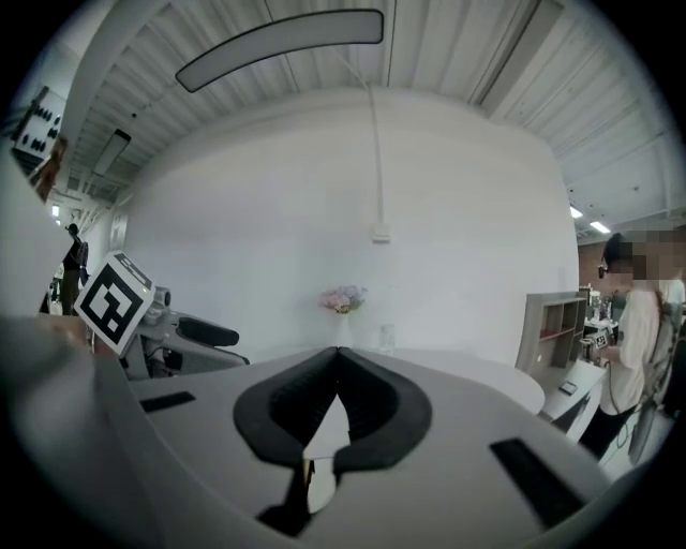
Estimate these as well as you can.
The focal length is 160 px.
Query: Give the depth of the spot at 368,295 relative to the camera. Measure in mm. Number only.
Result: 796
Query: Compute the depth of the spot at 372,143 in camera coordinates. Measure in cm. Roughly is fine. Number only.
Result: 82
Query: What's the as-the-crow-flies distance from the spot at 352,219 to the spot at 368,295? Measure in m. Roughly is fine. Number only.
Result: 0.40
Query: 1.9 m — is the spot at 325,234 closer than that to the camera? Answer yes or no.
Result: Yes.
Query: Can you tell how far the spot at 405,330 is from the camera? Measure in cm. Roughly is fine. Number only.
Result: 77
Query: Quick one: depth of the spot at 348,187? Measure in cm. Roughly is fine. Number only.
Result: 82
